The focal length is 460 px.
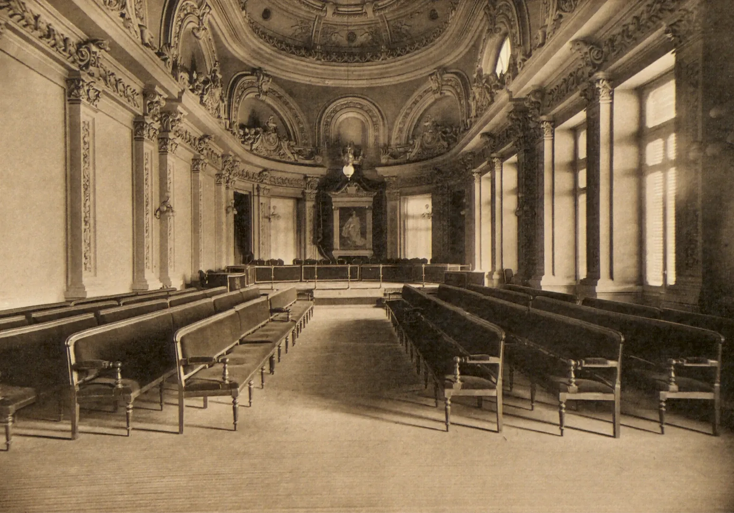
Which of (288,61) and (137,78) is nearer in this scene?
(137,78)

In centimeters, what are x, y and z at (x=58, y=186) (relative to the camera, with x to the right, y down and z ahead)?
(-470, -106, 694)

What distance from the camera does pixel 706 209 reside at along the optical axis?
17.0ft

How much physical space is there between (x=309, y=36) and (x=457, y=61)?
19.1ft

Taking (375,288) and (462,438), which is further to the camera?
(375,288)

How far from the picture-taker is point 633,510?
2.42 meters

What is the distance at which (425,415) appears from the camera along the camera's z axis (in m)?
3.90

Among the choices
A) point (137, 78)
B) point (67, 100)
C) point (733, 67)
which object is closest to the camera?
point (733, 67)

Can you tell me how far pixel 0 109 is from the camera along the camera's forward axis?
19.0 feet

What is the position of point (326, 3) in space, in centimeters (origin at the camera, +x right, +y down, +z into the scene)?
(-145, -900, 1620)

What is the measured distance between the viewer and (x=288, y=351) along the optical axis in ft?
21.9

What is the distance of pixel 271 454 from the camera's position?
312 cm

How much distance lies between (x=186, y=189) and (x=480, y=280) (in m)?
8.45

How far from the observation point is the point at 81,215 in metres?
7.22

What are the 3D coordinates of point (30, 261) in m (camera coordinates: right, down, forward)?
(-4.68, 0.06, 6.33)

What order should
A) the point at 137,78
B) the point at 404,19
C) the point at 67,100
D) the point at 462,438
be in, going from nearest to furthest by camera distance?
the point at 462,438 → the point at 67,100 → the point at 137,78 → the point at 404,19

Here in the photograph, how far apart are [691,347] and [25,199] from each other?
7816mm

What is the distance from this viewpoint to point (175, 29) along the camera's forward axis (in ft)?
34.8

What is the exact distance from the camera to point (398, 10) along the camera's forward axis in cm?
1652

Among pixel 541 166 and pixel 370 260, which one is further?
pixel 370 260

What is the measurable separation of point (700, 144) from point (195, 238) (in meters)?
11.6

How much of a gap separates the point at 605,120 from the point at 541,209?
2.74m

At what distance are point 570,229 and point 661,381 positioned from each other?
6.48 meters
